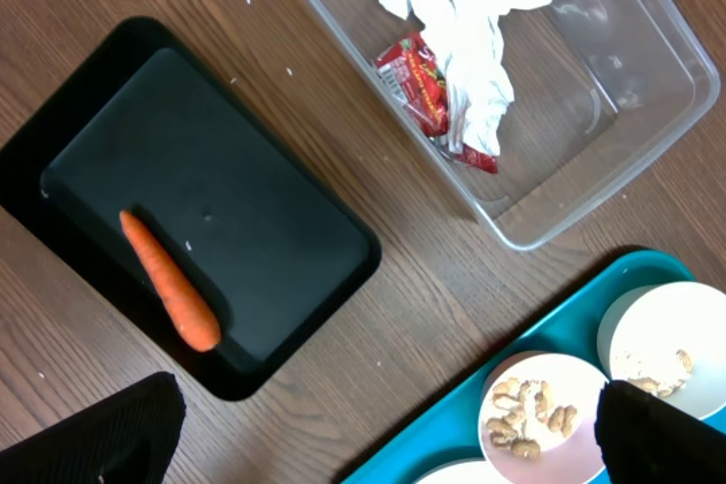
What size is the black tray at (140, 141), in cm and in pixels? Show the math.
True size ≈ 28.6 cm
Opposite edges: (58, 91), (307, 336)
Size in pixels = √((307 - 58)² + (336 - 91)²) = 349 px
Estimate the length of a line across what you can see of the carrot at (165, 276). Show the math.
True size ≈ 13.9 cm
Opposite edges: (121, 211), (212, 347)
Size in pixels = √((212 - 121)² + (347 - 211)²) = 164 px
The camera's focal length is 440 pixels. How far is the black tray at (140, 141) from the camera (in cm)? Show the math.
Depth = focal length × true size / size in pixels = 440 × 28.6 / 349 = 36.1 cm
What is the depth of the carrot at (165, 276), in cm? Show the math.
Depth = focal length × true size / size in pixels = 440 × 13.9 / 164 = 37.3 cm
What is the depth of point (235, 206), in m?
0.377
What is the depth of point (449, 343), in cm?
39.9
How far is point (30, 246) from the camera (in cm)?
37.4
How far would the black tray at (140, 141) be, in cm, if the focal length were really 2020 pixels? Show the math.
Depth = focal length × true size / size in pixels = 2020 × 28.6 / 349 = 165.5 cm
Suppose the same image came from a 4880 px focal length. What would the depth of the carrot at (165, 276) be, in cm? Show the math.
Depth = focal length × true size / size in pixels = 4880 × 13.9 / 164 = 413.6 cm
